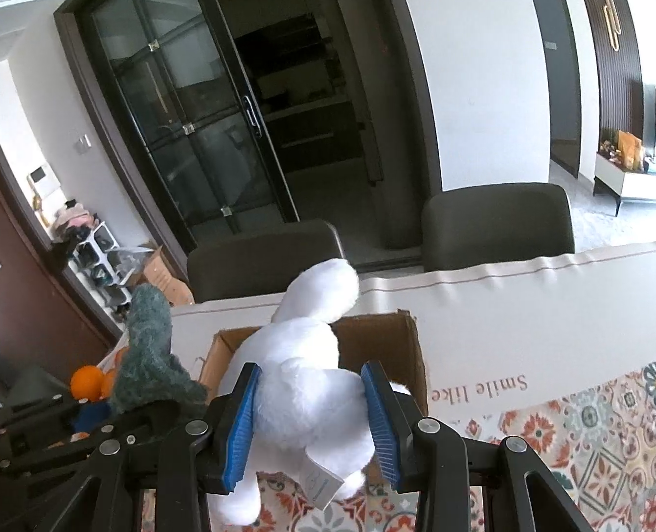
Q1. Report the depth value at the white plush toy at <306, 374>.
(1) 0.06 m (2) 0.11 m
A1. (2) 0.11 m

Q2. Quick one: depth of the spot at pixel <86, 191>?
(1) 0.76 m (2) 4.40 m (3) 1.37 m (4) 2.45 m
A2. (3) 1.37 m

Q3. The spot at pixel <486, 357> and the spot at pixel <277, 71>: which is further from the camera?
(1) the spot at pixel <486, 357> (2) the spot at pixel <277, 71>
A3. (2) the spot at pixel <277, 71>

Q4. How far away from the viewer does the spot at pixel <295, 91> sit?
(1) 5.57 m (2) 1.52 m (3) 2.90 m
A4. (3) 2.90 m

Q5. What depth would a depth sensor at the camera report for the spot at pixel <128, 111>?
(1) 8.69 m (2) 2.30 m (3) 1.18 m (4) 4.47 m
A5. (3) 1.18 m

